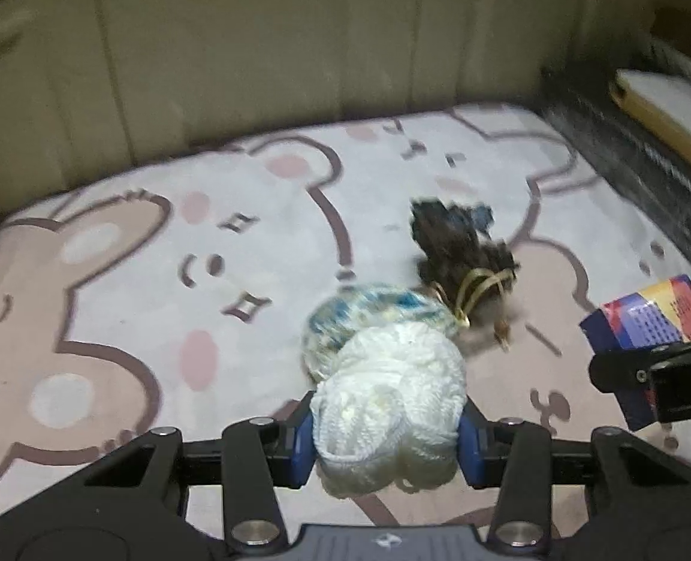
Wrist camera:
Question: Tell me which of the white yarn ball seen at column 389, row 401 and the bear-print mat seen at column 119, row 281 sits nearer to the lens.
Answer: white yarn ball

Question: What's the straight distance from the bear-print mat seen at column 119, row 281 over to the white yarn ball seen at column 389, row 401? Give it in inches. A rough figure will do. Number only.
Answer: 12

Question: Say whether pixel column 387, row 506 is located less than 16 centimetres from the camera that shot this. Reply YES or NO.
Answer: NO.

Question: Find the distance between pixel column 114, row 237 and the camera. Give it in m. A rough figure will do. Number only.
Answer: 0.39

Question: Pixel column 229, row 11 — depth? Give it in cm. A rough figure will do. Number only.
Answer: 39

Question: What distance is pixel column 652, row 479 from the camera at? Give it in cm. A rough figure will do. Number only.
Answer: 7

